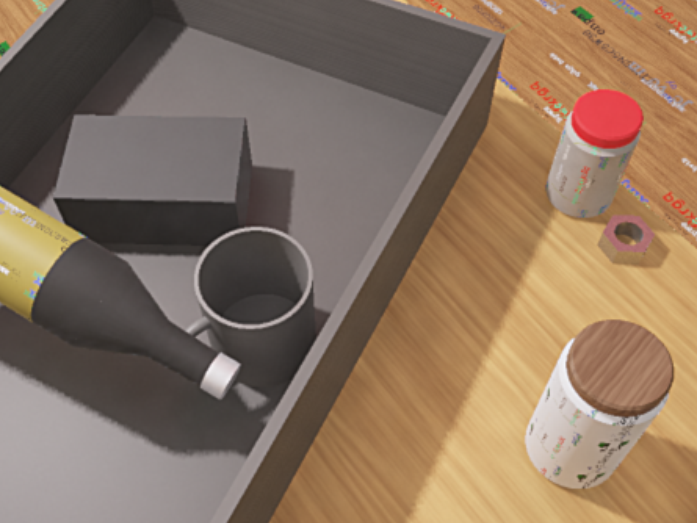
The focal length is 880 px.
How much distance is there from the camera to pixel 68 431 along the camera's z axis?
0.715m

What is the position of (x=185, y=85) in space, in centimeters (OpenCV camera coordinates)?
(-17.2, -18.6, 92.3)

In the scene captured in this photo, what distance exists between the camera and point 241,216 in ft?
2.622

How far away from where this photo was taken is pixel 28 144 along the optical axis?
0.856 meters

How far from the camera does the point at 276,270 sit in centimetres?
74.5

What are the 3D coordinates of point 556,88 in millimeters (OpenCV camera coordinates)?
(426, -357, 1875)

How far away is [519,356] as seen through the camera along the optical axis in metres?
0.760

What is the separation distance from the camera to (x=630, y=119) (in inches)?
29.54

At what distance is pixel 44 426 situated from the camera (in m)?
0.717

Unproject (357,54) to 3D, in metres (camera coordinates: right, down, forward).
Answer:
(0.009, -0.206, 0.884)

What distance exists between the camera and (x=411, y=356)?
0.759m

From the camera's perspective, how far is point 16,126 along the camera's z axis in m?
0.827
